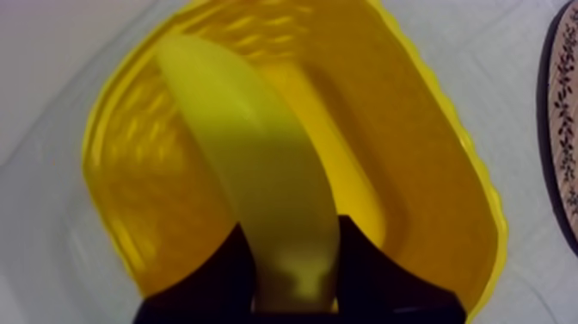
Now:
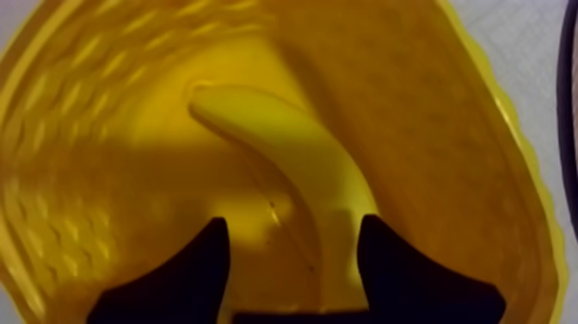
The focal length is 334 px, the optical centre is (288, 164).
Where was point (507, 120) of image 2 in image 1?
[448, 114]
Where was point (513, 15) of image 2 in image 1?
[497, 38]
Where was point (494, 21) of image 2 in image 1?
[481, 44]
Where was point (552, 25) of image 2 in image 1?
[534, 43]
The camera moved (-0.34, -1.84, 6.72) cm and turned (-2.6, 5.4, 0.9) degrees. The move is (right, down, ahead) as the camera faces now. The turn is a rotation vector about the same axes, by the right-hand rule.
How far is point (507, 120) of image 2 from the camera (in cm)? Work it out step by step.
In image 1: (448, 114)
Lens distortion: too large to triangulate
Depth by eye ≈ 8.4 cm
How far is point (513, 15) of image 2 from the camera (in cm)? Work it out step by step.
In image 1: (497, 38)
Lens distortion: too large to triangulate
Depth by eye ≈ 19.4 cm
